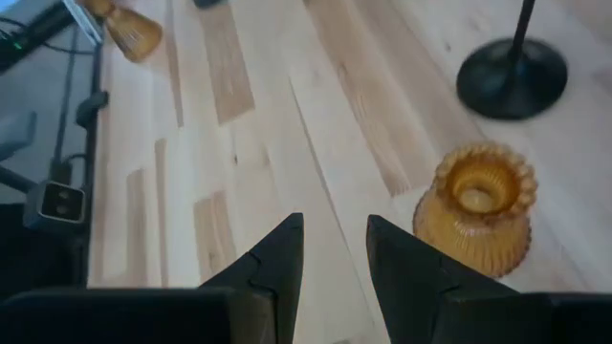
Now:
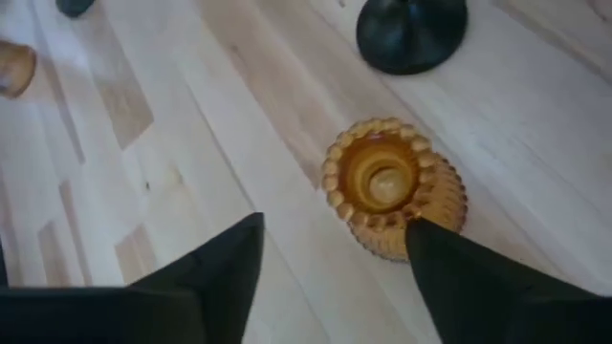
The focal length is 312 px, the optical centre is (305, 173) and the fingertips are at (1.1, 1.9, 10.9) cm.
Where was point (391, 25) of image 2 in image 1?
[495, 76]
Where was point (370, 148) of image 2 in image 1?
[474, 167]
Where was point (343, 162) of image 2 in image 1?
[454, 170]
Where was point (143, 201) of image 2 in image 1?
[229, 171]
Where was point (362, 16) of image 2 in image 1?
[468, 63]
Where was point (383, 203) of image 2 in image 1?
[470, 209]
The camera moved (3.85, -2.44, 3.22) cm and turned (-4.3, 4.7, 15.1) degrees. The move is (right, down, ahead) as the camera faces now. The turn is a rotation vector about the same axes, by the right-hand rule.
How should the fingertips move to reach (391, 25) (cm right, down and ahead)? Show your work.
In image 1: (495, 76)
Lens distortion: small
With the camera's turn undone = (495, 76) rotated by (4.3, -4.7, -15.1) degrees = (433, 12)
Parallax in x = 433 − 391 = 42 px
Pixels from centre = 433 − 305 = 128 px
Depth = (focal length × move right − pixels from centre × move ahead) ÷ parallax = (312 × 3.85 − 128 × 3.22) ÷ 42 = (1201.2 − 412.16) ÷ 42 = 789.04 ÷ 42 = 18.8 cm
Right of the camera = (x − centre x) × depth ÷ focal length = (391 − 305) × 18.8 ÷ 312 = 5.2 cm
Down from the camera = (y − centre y) × depth ÷ focal length = (25 − 173) × 18.8 ÷ 312 = -8.9 cm
From the fingertips = (right, down, depth) − fingertips = (5.2, -8.9, 18.8) − (1.1, 1.9, 10.9) = (4.1, -10.8, 7.9) cm
Would the fingertips close on that exact spot? no
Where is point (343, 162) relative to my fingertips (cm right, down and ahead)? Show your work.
In image 1: (454, 170)
Lens distortion: small
With the camera's turn undone = (454, 170) rotated by (4.3, -4.7, -15.1) degrees = (416, 113)
Parallax in x = 416 − 343 = 73 px
Pixels from centre = 416 − 305 = 111 px
Depth = (focal length × move right − pixels from centre × move ahead) ÷ parallax = (312 × 3.85 − 111 × 3.22) ÷ 73 = (1201.2 − 357.42) ÷ 73 = 843.78 ÷ 73 = 11.6 cm
Right of the camera = (x − centre x) × depth ÷ focal length = (343 − 305) × 11.6 ÷ 312 = 1.4 cm
Down from the camera = (y − centre y) × depth ÷ focal length = (162 − 173) × 11.6 ÷ 312 = -0.4 cm
From the fingertips = (right, down, depth) − fingertips = (1.4, -0.4, 11.6) − (1.1, 1.9, 10.9) = (0.3, -2.3, 0.7) cm
Would the fingertips close on that exact spot? no
